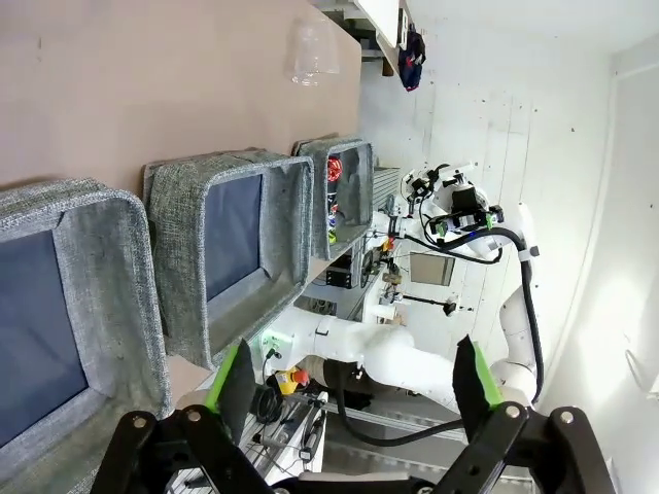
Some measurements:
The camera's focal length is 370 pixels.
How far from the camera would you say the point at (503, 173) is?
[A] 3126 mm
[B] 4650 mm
[A] 3126 mm
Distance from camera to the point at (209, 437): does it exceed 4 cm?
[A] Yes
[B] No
[A] Yes
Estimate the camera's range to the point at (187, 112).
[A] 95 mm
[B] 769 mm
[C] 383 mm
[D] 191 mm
[C] 383 mm
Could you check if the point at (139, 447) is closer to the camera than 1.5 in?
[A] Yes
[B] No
[B] No
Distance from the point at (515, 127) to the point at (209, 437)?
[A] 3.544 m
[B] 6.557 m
[A] 3.544 m
